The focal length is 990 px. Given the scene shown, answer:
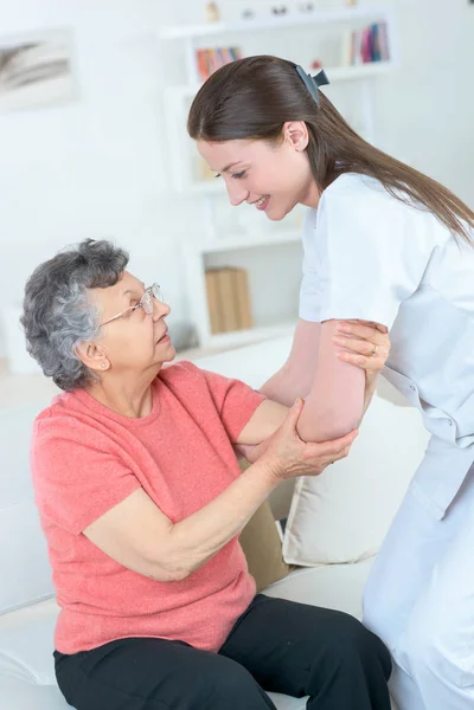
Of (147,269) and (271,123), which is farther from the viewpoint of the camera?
(147,269)

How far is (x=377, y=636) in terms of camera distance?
183 centimetres

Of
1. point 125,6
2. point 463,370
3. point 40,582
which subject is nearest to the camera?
point 463,370

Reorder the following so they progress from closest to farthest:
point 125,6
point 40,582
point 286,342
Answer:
1. point 40,582
2. point 286,342
3. point 125,6

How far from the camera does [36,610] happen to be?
2141mm

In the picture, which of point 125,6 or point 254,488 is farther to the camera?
point 125,6

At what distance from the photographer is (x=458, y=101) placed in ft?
17.7

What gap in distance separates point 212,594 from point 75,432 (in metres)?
0.40

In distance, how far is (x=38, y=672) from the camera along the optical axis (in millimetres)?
1949

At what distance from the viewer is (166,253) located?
5.09m

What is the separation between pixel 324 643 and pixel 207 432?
468mm

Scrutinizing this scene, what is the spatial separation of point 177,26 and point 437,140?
5.21ft

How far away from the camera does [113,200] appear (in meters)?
4.94

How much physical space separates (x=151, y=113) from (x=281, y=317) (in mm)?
1272

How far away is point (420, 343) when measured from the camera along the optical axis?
5.46ft

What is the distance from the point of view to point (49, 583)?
2.20m

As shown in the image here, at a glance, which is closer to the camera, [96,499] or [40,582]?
[96,499]

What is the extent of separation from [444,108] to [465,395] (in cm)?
406

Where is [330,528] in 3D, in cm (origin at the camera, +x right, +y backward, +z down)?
(22, -237, 42)

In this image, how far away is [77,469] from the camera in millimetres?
1753

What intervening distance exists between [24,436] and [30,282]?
1.56 ft

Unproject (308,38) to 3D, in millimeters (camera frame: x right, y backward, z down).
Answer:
(370, -5094, -1634)

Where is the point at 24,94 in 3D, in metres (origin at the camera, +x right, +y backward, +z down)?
(-1.01, -4.71, -1.25)
